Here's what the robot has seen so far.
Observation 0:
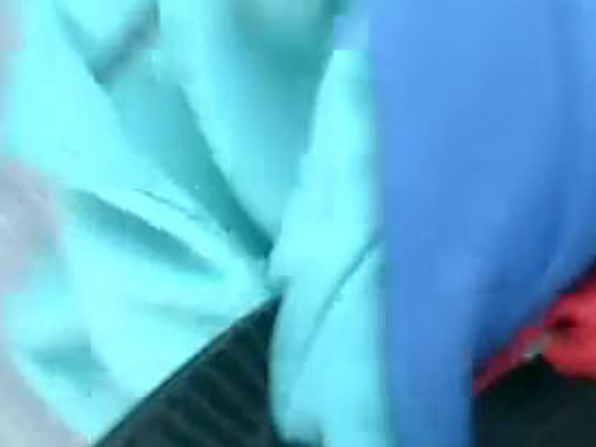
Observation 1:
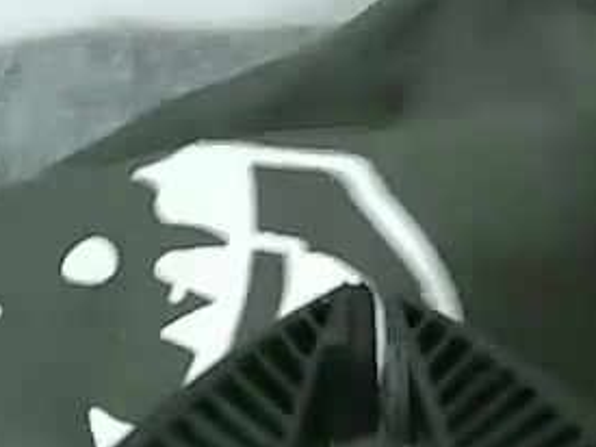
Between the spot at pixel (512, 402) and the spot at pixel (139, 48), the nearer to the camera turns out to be the spot at pixel (512, 402).
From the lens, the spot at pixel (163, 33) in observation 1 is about 29.3 cm away.
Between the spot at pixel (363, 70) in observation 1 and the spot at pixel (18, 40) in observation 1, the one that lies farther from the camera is the spot at pixel (18, 40) in observation 1.
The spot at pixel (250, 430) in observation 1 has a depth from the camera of 10.3 cm.
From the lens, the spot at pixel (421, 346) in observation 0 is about 10.2 cm away.
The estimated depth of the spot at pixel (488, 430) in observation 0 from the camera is 10.5 cm.
